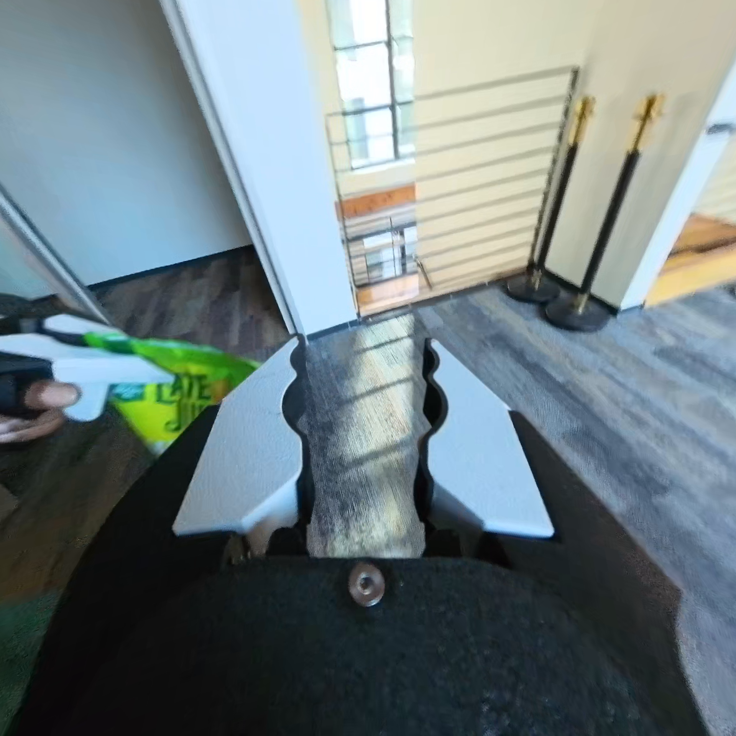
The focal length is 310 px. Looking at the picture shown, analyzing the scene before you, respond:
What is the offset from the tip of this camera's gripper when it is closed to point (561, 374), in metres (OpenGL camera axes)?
(0.952, -0.047, -1.365)

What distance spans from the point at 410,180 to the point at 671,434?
5.550 feet

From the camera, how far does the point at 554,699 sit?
0.128ft

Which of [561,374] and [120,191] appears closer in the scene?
[561,374]

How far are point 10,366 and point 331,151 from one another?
5.450 ft

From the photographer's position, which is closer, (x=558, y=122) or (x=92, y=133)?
(x=558, y=122)

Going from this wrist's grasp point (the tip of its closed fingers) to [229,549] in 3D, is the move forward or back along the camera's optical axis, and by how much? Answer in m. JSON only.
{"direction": "back", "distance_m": 0.095}

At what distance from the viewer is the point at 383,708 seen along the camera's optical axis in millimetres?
38

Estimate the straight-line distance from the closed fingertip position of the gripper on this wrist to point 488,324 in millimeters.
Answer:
1910

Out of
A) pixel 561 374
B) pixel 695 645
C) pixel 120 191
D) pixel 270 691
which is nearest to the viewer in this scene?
pixel 270 691

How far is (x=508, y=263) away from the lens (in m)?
2.194

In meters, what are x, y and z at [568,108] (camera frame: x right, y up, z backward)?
(1.074, 1.388, -1.653)

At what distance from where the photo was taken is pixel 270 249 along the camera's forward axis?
1583mm

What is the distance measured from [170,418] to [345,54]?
73.63 inches

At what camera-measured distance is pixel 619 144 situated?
147.5 cm

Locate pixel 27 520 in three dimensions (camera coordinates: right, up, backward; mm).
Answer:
(-1493, -671, -1355)

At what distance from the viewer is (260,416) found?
0.088m

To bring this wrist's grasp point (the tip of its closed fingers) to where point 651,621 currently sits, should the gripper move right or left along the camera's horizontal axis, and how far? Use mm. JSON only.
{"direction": "right", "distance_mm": 45}

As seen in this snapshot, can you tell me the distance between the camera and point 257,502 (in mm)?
65

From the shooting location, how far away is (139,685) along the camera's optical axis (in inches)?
1.57

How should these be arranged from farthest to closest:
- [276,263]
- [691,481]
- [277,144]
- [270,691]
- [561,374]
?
1. [276,263]
2. [561,374]
3. [277,144]
4. [691,481]
5. [270,691]

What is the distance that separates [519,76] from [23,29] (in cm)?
326.2

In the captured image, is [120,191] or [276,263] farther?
[120,191]

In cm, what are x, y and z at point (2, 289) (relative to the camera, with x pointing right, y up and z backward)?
(-353.5, 76.2, -298.6)

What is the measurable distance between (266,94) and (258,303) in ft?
4.867

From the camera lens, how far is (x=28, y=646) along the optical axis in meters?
1.011

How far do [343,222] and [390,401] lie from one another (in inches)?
39.41
